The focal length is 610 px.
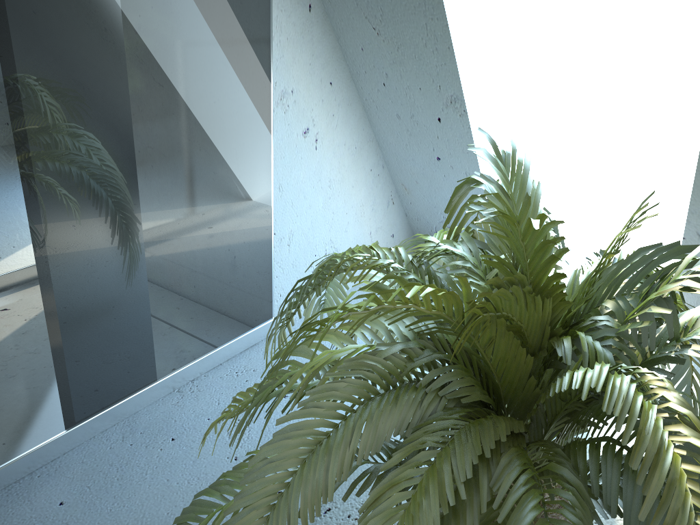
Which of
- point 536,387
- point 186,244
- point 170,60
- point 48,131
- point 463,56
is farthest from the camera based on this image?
point 463,56

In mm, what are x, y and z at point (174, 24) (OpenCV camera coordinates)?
(-419, -568, 1448)

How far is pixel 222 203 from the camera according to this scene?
1738mm

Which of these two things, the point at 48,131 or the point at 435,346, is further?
the point at 48,131

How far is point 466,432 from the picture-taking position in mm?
835

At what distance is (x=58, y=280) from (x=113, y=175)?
27cm

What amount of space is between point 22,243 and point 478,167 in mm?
1447

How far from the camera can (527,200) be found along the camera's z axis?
68 cm

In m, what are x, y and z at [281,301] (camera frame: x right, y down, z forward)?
(-0.24, 0.13, 2.10)

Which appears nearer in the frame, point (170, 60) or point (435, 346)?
point (435, 346)

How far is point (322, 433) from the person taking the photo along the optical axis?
843 mm

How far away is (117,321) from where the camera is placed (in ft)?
5.08

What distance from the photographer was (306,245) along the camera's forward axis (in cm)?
213

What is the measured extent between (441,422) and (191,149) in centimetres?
105

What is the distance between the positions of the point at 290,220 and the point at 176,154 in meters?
0.54

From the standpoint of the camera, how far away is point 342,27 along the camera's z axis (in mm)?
1897

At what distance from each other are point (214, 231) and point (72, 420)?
61 cm

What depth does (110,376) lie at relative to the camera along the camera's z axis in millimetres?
1578

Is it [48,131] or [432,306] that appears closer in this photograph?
[432,306]

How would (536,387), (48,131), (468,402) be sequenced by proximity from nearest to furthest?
(468,402) < (536,387) < (48,131)

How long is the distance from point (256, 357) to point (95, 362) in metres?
0.55

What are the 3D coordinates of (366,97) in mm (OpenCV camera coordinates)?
(56, -579, 2125)

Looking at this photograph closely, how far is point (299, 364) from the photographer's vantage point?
38.6 inches
